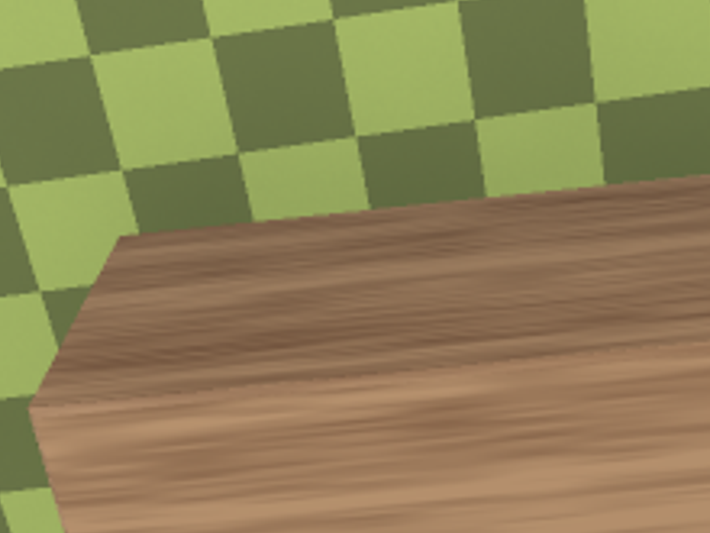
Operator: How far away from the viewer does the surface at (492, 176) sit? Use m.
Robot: 0.188m.
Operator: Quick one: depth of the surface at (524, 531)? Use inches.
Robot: 6.1in.
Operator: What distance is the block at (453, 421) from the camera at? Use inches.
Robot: 5.9in.
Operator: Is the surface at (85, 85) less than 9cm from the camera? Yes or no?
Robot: No.
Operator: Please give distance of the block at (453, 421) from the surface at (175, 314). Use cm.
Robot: 3.9cm.
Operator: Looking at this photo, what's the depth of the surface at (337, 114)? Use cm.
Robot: 18.6cm.
